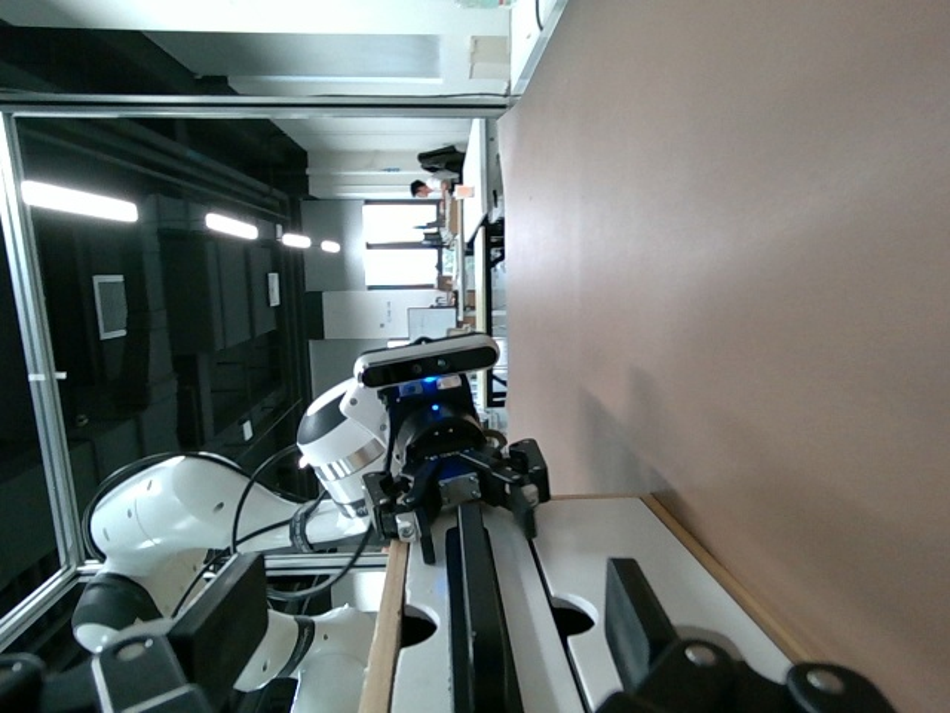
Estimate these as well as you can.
Q: lateral offset of the handle at (478, 594) from the end effector's fingertips. 1.2 centimetres right
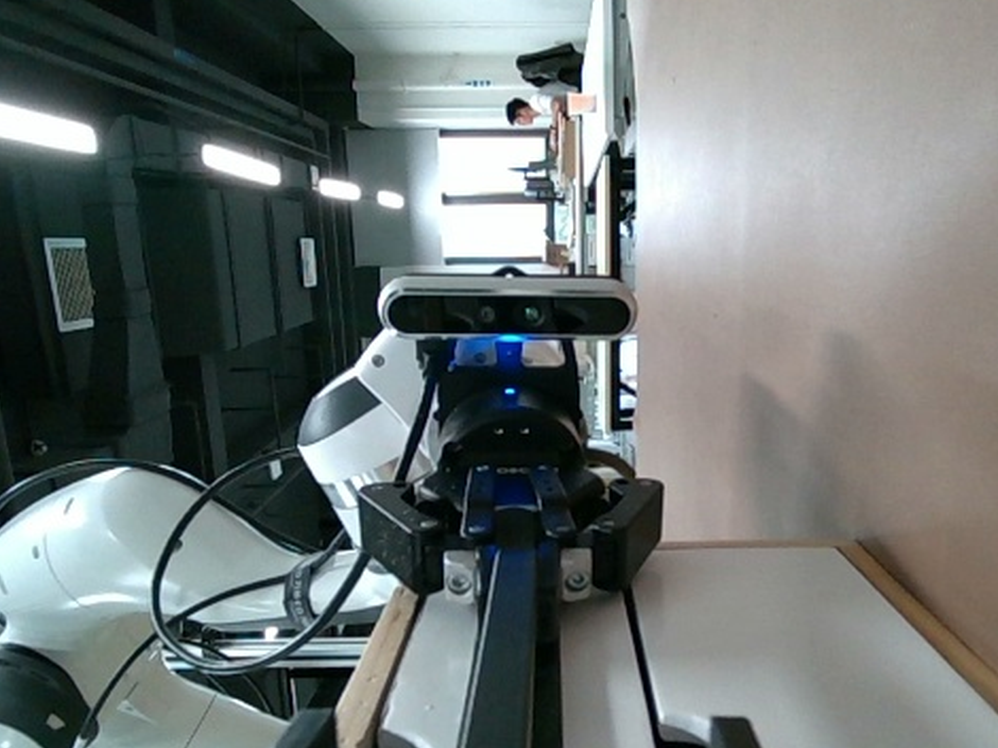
Q: lateral offset of the bar at (502, 700) from the end effector's fingertips. 0.6 centimetres left
